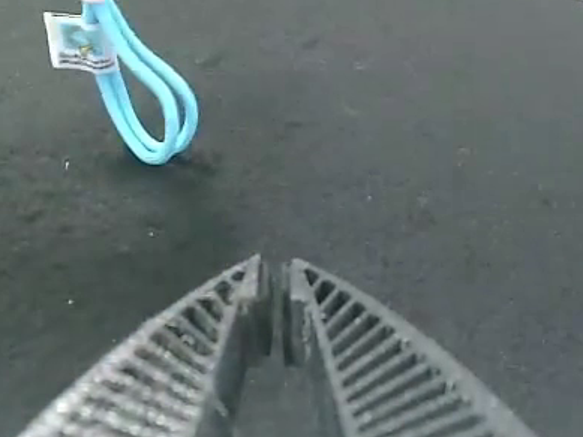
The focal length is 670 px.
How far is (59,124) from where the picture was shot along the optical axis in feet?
1.08

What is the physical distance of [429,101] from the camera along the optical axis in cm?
32.6

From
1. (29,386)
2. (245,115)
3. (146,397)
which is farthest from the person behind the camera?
(245,115)

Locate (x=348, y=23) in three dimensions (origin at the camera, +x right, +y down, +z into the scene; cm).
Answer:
(3.2, -11.1, 37.4)

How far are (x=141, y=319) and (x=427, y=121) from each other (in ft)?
0.52

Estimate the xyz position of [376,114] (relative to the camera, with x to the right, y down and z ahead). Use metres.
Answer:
(0.041, -0.050, 0.321)

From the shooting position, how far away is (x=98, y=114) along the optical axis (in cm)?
33.2

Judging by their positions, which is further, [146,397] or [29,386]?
[29,386]

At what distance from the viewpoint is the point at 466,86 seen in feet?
1.09

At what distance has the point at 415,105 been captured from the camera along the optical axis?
0.32 m

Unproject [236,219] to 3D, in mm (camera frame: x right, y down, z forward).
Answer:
(-23, 0, 282)

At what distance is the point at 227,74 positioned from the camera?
34.8 cm

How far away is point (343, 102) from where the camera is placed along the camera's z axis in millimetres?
328

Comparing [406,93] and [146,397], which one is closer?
[146,397]

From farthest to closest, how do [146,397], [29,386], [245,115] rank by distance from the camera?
[245,115] > [29,386] > [146,397]

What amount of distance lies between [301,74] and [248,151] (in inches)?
2.47

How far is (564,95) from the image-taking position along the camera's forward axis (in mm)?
324

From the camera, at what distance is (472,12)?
37.5 cm

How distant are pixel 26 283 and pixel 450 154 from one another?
182mm

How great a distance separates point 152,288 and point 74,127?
0.11 meters

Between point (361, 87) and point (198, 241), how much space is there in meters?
0.12

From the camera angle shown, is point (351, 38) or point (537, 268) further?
point (351, 38)

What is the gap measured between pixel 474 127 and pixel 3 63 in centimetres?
24.6
